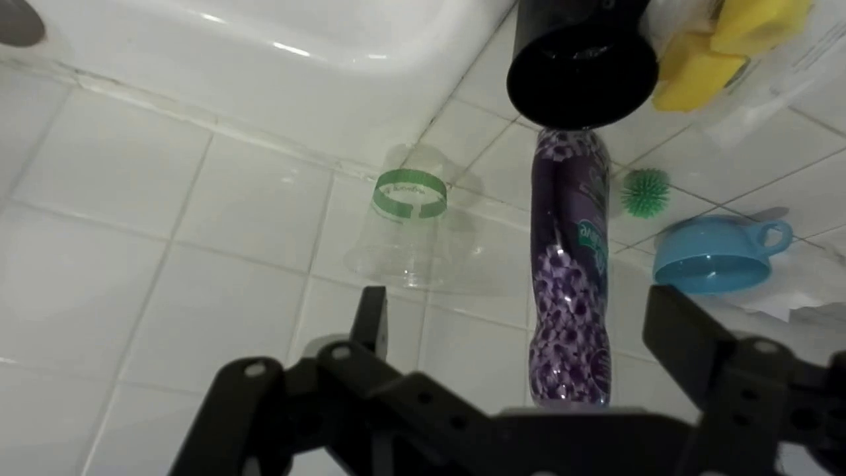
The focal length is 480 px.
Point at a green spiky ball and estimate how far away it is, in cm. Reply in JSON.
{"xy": [646, 194], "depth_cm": 40.0}
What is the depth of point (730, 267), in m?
0.480
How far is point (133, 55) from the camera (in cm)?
35.7
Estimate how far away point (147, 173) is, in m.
0.385
